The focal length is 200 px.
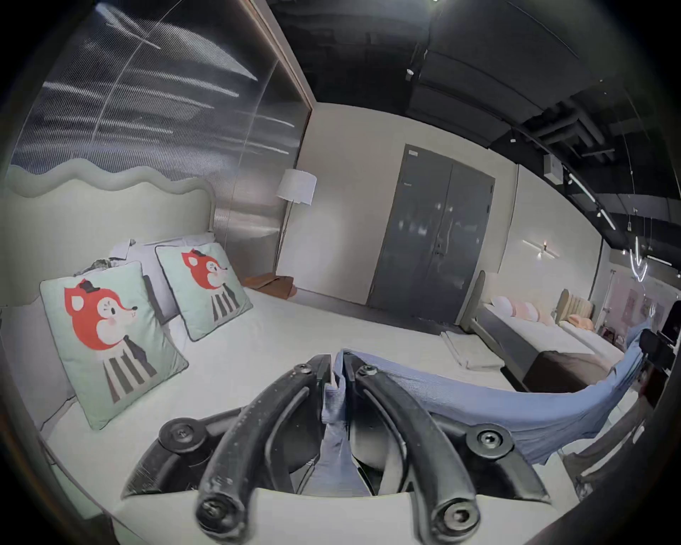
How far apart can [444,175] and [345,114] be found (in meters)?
1.604

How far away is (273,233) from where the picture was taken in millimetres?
2381

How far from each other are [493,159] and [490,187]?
46.9cm

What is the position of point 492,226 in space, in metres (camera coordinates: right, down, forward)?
(2.214, -0.671, 2.358)

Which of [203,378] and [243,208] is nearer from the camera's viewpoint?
[203,378]

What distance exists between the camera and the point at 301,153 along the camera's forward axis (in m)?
2.430

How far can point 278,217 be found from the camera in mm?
2377

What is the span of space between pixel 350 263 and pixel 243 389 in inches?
89.55

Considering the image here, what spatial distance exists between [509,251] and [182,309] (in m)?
3.662

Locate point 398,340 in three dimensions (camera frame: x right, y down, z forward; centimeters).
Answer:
(30.9, 36.8, 102.0)

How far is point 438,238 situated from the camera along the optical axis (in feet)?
8.212

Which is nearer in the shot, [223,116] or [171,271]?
[171,271]

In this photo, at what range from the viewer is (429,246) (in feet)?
8.333

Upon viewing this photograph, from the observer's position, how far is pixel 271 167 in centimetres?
188.6

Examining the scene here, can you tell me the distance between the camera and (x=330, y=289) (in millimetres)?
2786

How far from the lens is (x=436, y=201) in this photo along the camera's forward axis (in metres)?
2.401

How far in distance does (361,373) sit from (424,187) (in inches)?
110.00

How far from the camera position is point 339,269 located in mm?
2716

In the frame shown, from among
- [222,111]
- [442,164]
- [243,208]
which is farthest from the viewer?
[442,164]

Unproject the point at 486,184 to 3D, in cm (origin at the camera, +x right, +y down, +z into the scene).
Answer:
(210.0, -127.0, 224.4)

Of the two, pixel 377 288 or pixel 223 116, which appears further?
pixel 377 288

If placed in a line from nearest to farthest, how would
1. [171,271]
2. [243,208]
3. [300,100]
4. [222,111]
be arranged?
1. [171,271]
2. [222,111]
3. [243,208]
4. [300,100]

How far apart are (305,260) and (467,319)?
251.3 cm
